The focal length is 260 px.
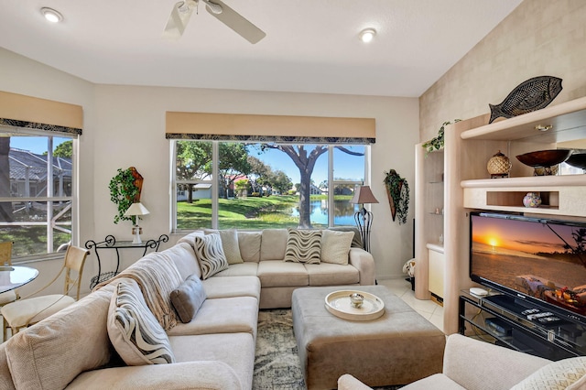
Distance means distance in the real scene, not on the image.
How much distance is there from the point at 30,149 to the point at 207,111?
2166 millimetres

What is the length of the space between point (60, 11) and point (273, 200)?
3.03 meters

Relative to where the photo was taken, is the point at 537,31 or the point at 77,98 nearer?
the point at 537,31

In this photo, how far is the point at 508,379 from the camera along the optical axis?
42.7 inches

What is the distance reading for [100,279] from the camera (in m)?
3.38

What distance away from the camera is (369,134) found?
3934mm

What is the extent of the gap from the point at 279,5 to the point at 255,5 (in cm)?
21

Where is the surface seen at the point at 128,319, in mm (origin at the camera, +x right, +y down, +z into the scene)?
(-714, 539, 1125)

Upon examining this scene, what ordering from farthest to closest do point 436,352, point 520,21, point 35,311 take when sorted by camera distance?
1. point 520,21
2. point 35,311
3. point 436,352

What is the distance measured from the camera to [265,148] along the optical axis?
13.1ft

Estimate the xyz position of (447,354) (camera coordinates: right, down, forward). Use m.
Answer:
(0.78, 0.81, 1.32)

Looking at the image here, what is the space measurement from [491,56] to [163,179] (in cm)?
431

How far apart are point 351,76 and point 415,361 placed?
10.5ft

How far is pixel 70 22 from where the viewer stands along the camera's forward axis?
8.07 feet

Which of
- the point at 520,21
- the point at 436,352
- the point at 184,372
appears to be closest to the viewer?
the point at 184,372

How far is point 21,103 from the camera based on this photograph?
2.97 m

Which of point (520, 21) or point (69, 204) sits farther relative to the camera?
point (69, 204)

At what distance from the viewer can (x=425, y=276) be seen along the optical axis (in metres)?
3.27

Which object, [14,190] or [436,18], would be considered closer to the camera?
[436,18]

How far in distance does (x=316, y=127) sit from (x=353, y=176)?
98cm

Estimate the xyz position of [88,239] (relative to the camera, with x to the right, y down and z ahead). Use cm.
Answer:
(-279, 60, 353)

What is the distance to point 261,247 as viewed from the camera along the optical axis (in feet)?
11.4

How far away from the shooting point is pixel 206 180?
3.93m
